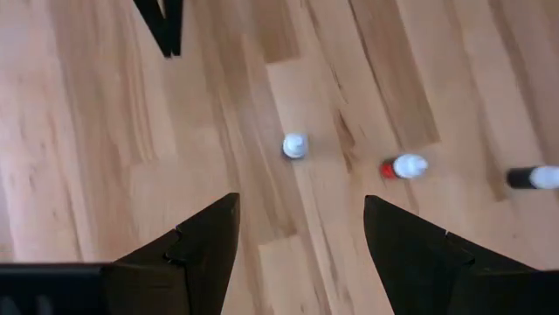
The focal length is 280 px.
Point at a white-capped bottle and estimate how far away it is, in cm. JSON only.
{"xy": [295, 145], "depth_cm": 19.6}
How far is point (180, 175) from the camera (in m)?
0.23
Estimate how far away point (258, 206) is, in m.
0.23
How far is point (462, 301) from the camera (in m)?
0.06
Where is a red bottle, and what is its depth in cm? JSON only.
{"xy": [403, 166], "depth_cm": 20.6}
